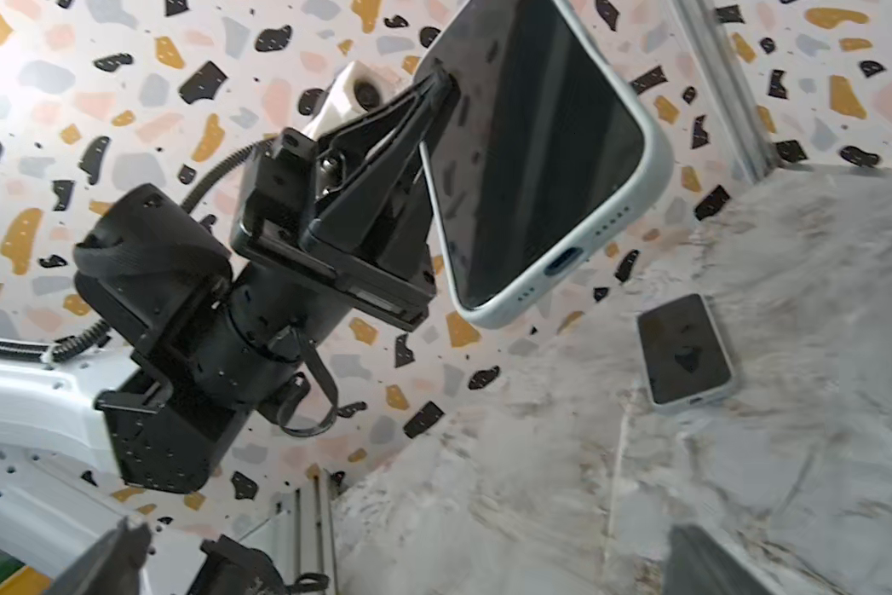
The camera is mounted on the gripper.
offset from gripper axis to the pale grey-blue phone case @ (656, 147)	6.2 centimetres to the right / 4.2 centimetres up
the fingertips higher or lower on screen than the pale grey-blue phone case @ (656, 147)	lower
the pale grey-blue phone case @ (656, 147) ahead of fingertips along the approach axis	6.8 centimetres
